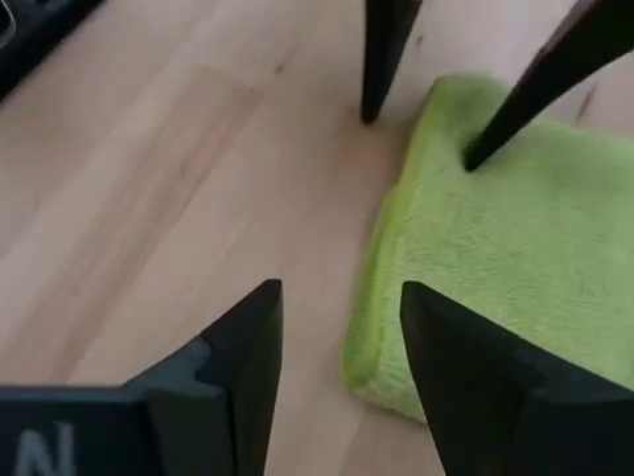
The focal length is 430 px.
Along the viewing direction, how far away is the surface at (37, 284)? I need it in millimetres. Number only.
150
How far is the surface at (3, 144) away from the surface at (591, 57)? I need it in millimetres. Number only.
218
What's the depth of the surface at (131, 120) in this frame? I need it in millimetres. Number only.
179
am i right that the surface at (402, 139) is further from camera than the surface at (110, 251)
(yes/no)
Yes.
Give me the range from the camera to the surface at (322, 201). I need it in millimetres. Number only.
179
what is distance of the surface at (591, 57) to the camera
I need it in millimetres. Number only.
143
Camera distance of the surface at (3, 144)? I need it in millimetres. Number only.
166
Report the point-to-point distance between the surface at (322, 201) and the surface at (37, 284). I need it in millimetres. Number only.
112
